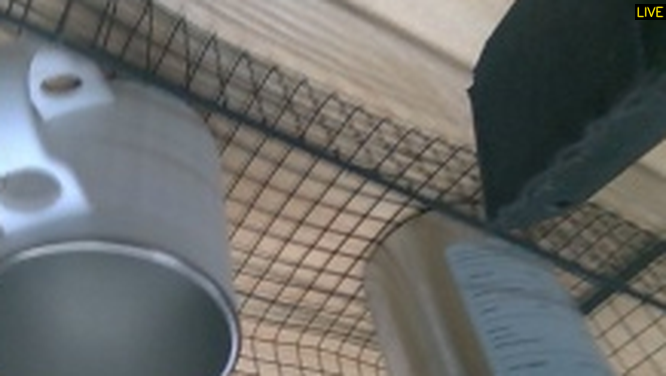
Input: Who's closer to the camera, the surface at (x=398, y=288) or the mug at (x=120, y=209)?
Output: the mug at (x=120, y=209)
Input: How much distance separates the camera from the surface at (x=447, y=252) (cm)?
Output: around 29.6 cm
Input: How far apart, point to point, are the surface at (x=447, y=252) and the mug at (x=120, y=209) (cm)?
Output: around 16.0 cm
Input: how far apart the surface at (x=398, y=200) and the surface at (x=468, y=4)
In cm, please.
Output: around 9.4 cm
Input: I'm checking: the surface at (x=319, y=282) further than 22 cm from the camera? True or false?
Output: true
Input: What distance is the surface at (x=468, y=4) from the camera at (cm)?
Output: around 26.5 cm
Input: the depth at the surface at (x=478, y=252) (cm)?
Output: around 29.3 cm
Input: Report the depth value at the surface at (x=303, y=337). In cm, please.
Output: around 36.6 cm
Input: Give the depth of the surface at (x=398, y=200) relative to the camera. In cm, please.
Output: around 31.8 cm
